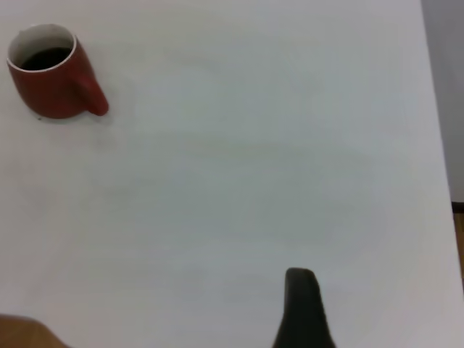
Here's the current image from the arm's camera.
**Please work out how wide the red cup at (51, 83) is. (in cm)**
9.4

**Looking at this photo, what's the depth of the red cup at (51, 83) in cm?**
52.3

